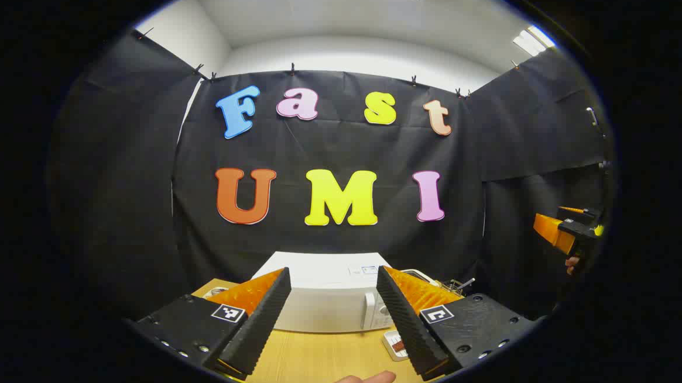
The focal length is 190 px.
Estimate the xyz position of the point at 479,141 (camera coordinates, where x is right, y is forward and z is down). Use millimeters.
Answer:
(886, 912, -351)

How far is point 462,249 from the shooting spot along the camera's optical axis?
2.817 feet

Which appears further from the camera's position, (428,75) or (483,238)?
(428,75)

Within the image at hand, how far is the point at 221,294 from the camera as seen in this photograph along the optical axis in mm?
83

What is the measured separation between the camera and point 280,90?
34.09 inches

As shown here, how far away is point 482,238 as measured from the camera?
2.834 feet

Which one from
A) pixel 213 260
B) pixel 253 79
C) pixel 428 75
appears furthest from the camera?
pixel 428 75

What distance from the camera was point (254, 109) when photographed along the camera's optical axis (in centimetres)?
82.0

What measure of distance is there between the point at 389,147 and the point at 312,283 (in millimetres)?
792

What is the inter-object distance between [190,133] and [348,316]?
1.124 meters

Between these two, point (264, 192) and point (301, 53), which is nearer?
point (264, 192)

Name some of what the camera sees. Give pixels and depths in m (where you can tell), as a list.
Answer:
- counter (318, 359)
- microwave (324, 295): 0.387 m

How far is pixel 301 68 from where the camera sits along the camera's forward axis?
0.911 m

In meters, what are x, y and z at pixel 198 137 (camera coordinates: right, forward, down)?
(-0.728, 0.715, -0.306)

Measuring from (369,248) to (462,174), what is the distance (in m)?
0.703

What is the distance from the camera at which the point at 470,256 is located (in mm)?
857

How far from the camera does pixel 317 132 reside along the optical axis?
0.877m

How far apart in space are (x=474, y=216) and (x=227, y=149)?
1.391 m
